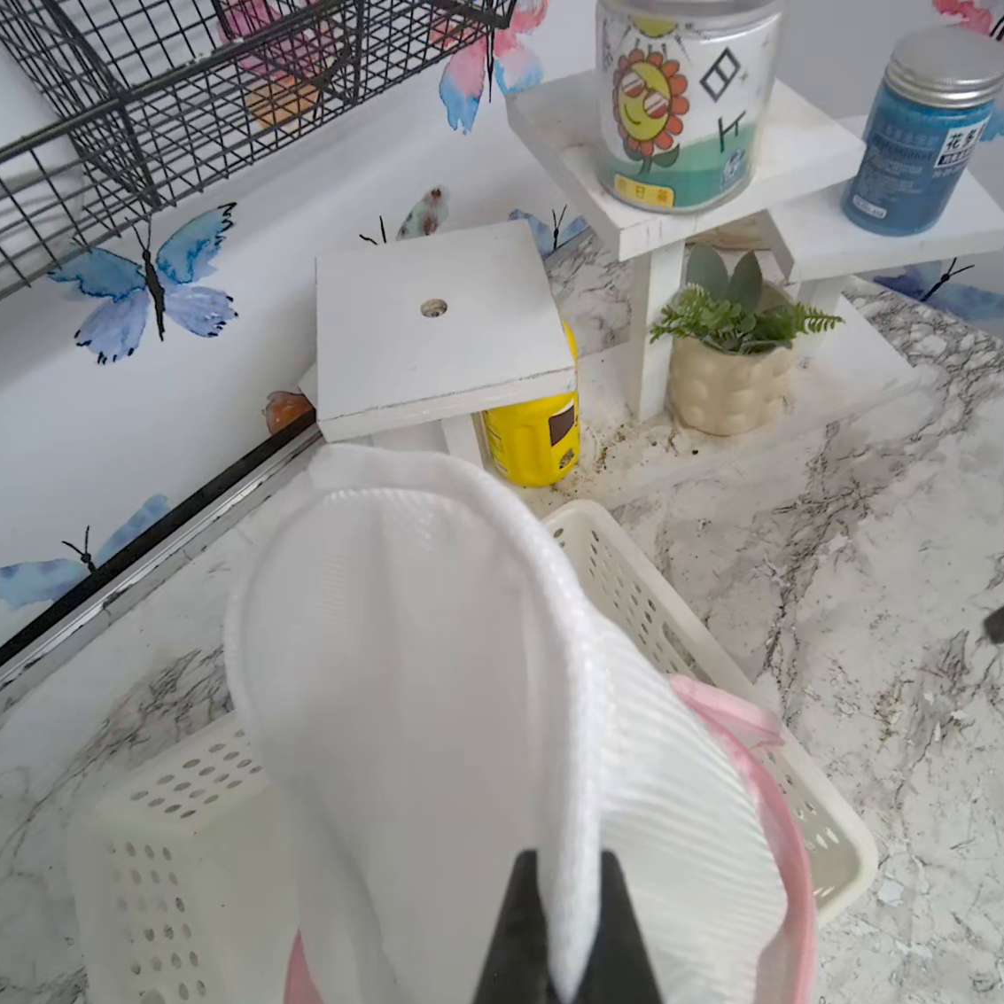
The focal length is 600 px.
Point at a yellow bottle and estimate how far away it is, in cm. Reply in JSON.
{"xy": [528, 430], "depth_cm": 41.7}
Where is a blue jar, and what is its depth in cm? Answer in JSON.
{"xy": [948, 68], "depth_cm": 33.3}
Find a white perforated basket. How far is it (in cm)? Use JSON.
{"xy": [180, 847], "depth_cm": 36.2}
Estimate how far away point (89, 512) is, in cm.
47.1
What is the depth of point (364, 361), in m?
0.351
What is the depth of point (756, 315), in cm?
41.9
